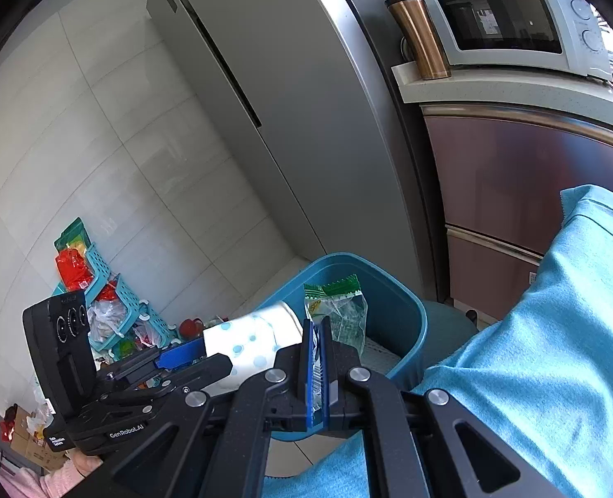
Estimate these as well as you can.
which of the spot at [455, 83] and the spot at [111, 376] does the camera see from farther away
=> The spot at [455, 83]
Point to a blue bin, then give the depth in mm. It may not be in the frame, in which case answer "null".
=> [410, 309], 238 millimetres
